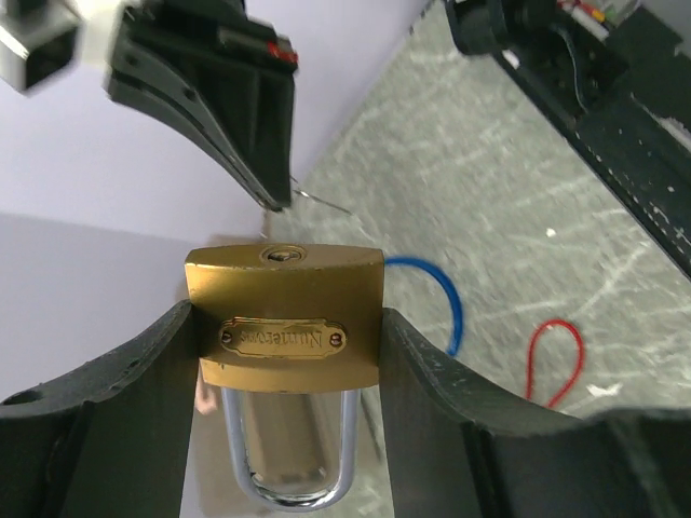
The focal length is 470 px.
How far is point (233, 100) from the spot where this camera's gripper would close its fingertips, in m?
0.172

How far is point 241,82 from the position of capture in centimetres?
27.0

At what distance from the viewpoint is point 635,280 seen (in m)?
0.478

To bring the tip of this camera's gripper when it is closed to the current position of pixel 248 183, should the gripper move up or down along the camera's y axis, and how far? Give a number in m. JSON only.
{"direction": "up", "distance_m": 0.063}

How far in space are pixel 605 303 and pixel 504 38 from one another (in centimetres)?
29.1

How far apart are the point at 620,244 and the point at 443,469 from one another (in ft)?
1.637

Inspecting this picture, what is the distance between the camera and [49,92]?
2.282 ft

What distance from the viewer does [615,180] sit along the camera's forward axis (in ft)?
1.657

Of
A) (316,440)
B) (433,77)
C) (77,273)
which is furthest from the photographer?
(77,273)

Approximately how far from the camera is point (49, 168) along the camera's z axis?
0.800 metres

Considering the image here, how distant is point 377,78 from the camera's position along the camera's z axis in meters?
0.822

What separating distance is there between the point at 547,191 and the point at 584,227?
0.063 metres

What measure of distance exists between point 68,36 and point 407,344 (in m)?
0.252

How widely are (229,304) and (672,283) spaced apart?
46.8 cm

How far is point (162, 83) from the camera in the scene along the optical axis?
252mm

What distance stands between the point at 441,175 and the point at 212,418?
49.3cm

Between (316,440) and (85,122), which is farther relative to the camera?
(85,122)

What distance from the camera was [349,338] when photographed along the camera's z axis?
0.452 ft

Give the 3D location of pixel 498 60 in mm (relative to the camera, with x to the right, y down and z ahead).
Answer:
(204, -266, 639)

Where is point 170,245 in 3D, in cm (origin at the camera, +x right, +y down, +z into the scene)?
(-39.9, -3.1, 103.4)

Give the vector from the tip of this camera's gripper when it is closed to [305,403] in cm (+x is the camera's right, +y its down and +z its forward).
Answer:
(-4.3, 19.2, 52.8)

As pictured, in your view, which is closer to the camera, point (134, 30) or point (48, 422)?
point (48, 422)

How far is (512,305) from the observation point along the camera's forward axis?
1.881 ft

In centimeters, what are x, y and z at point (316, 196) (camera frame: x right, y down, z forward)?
(-5.8, -12.2, 92.1)

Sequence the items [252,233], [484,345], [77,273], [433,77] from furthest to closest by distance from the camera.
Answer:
[252,233], [77,273], [433,77], [484,345]

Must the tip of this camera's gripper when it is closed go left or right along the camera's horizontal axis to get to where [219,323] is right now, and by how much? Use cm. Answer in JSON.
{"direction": "left", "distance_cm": 2.1}

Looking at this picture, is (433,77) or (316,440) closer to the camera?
(316,440)
